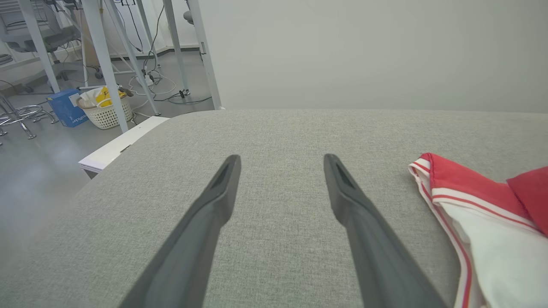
farther-by the blue box at 64,106 vs the point at 474,275: 107.4 cm
the point at 251,239 depth value: 19.8 cm
the garment at 492,222 distance to camera: 16.2 cm
the point at 193,49 vs the white basket at 105,114 nearer camera: the white basket at 105,114
